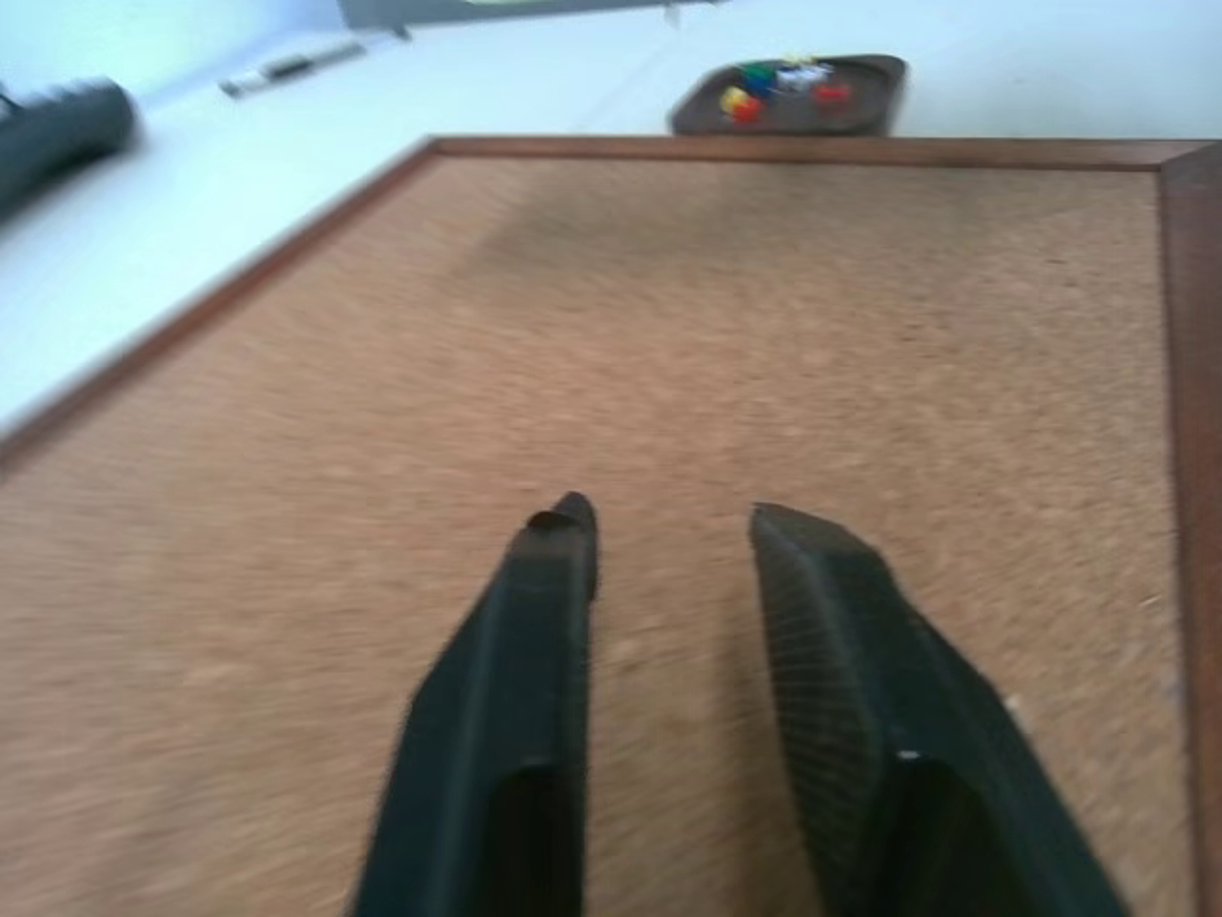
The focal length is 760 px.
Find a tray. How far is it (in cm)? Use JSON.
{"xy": [791, 104], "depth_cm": 30.0}
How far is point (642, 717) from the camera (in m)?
0.12
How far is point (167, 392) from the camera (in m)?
0.21
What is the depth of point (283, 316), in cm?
23.4
